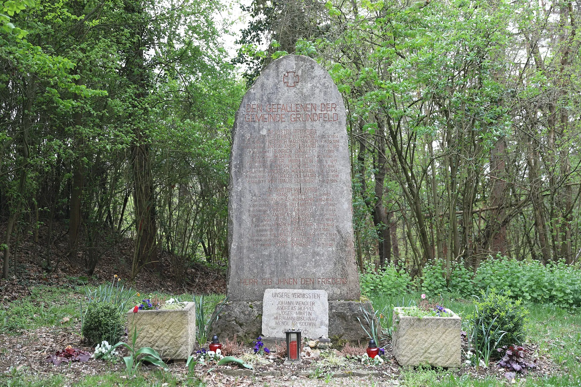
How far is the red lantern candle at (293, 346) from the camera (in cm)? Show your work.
Edge pixels: (293, 332), (293, 360)
Real span ≈ 29.0 cm
Span in the image = 360 − 332 = 28 px
Focal length ≈ 440 px
Depth = focal length × real span / span in the image = 440 × 29.0 / 28 = 455.7 cm
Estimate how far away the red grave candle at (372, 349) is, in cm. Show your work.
Edge pixels: (372, 338), (372, 358)
Real span ≈ 20.8 cm
Span in the image = 358 − 338 = 20 px
Depth = focal length × real span / span in the image = 440 × 20.8 / 20 = 457.6 cm
